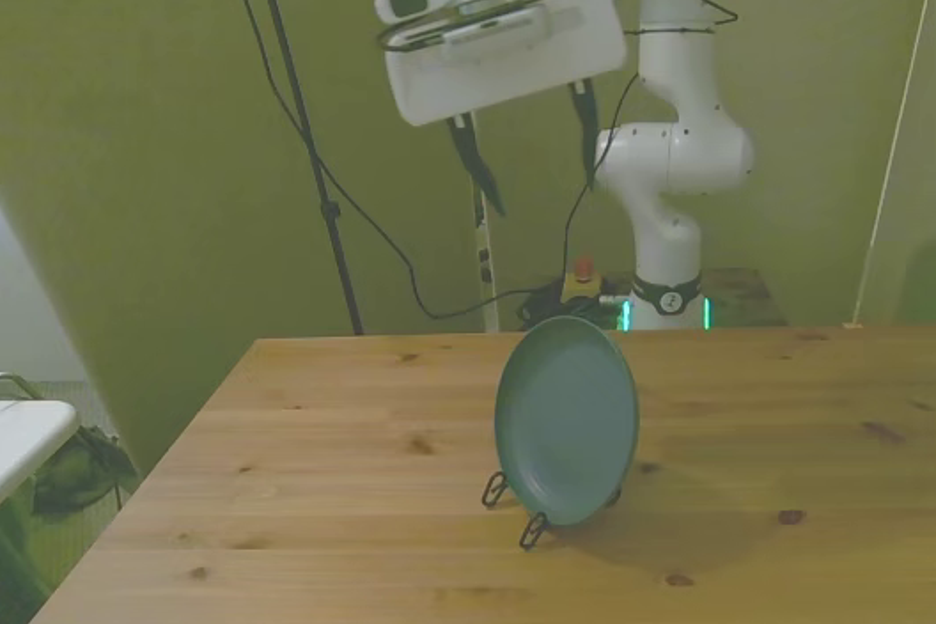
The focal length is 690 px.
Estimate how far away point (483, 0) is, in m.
0.537
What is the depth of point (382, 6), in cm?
53.6
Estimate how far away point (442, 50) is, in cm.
56.8
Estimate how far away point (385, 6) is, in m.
0.535
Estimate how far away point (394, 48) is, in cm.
55.8
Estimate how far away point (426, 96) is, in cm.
58.4
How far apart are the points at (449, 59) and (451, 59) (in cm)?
0.1
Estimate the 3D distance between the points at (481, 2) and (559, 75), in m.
0.082
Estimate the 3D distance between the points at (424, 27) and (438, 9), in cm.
2.2
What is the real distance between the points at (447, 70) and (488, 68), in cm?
3.4
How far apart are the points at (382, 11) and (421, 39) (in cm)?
3.6
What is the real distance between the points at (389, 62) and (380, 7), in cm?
4.1
